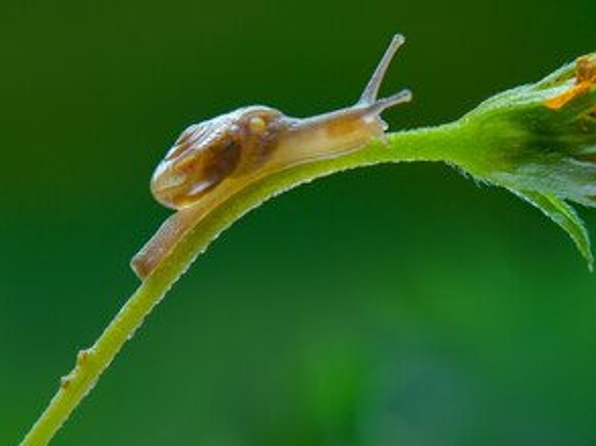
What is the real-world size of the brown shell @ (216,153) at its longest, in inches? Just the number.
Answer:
0.4
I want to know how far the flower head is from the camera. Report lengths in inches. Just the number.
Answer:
6.5
